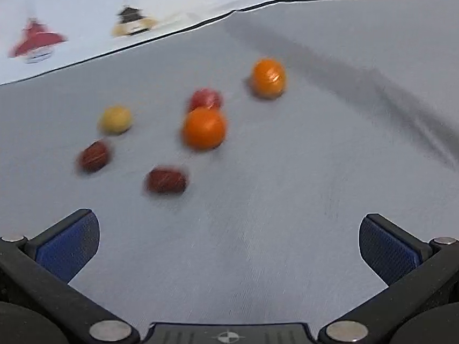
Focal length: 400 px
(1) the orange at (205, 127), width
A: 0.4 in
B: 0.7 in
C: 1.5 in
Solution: C
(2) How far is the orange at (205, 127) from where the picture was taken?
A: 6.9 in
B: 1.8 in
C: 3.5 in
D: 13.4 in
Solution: D
